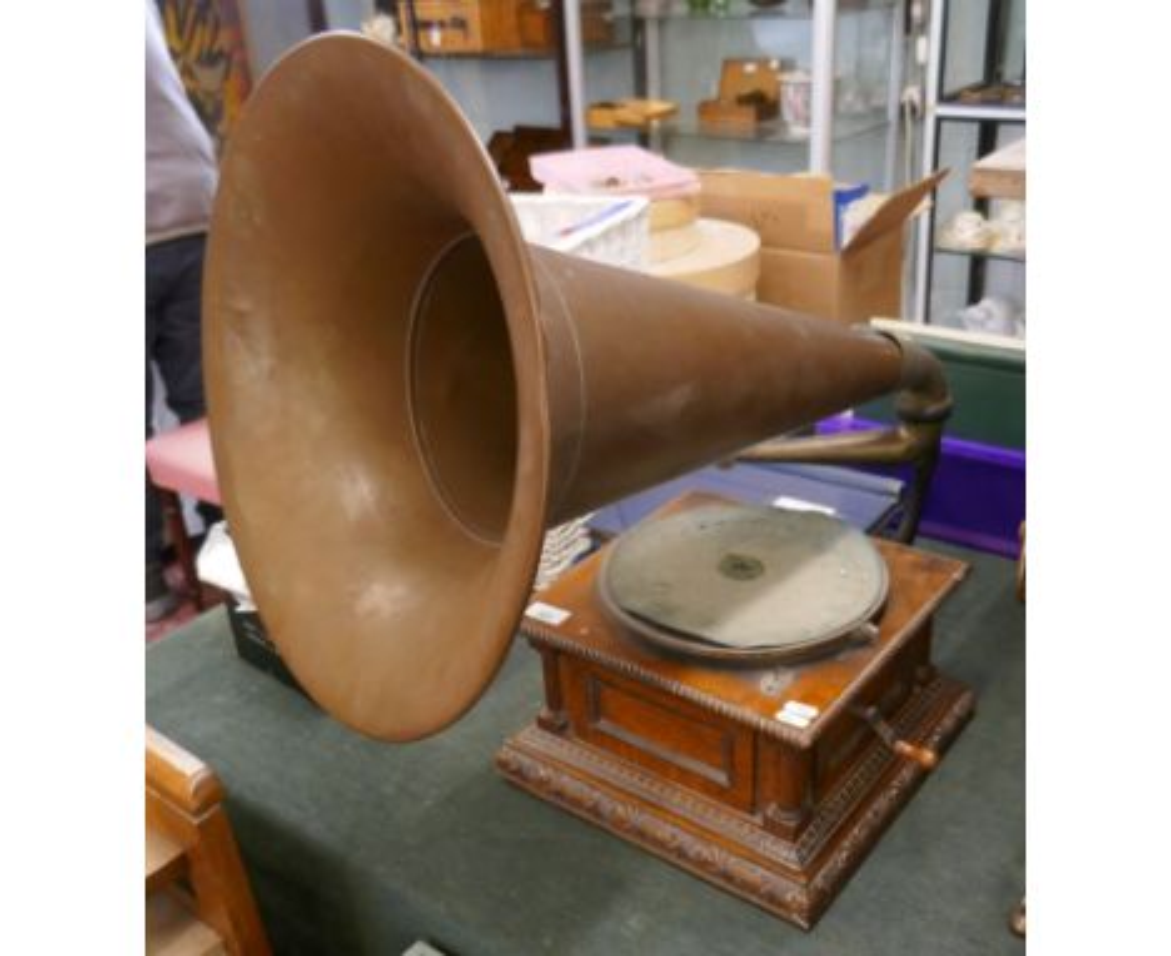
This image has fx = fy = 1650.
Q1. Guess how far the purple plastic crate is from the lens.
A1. 190 cm

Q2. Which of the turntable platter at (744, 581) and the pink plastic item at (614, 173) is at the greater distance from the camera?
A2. The pink plastic item

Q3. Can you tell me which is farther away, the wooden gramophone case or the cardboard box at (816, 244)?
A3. The cardboard box

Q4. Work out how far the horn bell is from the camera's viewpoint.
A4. 146 cm

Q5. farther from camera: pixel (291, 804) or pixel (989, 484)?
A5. Pixel (989, 484)

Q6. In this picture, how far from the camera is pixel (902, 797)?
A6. 153 cm

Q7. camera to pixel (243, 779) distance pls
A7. 166 cm

